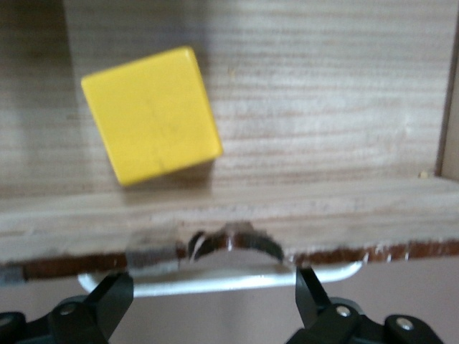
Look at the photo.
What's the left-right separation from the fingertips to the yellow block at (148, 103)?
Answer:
left 2.4 centimeters
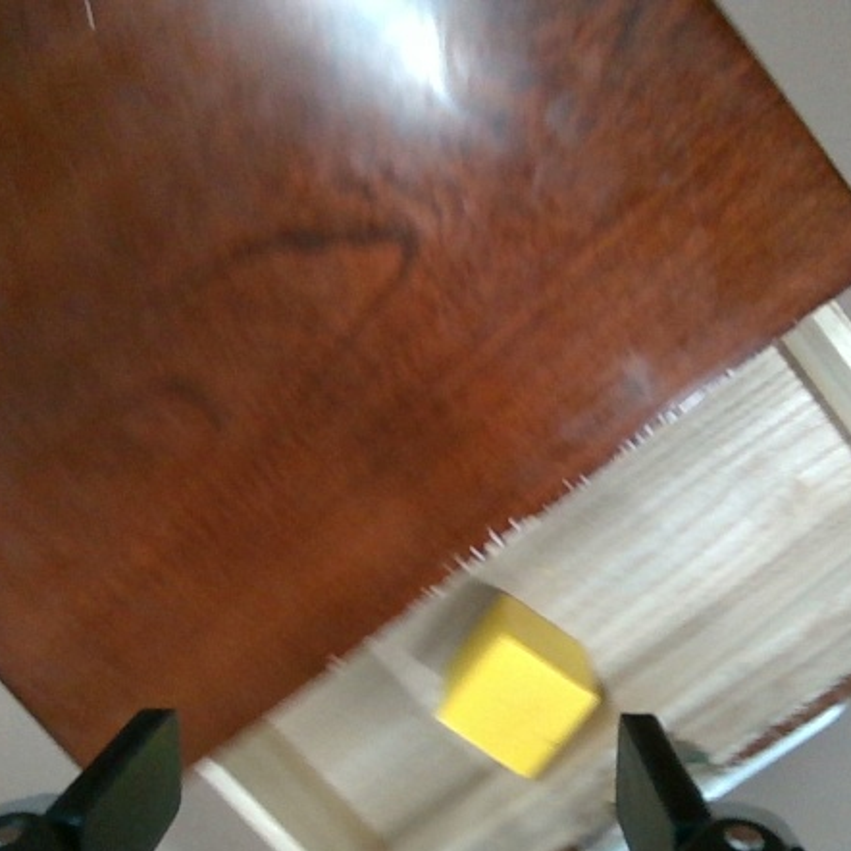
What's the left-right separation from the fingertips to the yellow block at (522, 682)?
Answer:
right 4.2 centimeters
